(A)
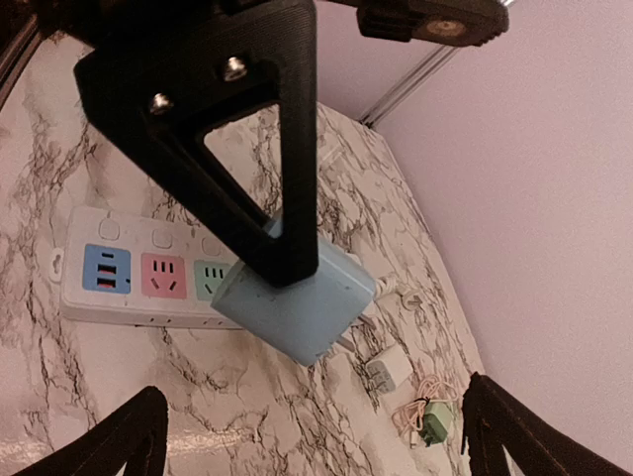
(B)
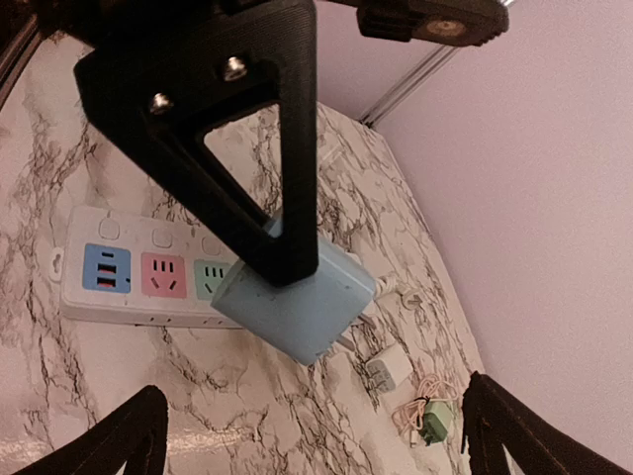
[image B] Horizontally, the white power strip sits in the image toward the left.
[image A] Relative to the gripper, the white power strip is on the left.
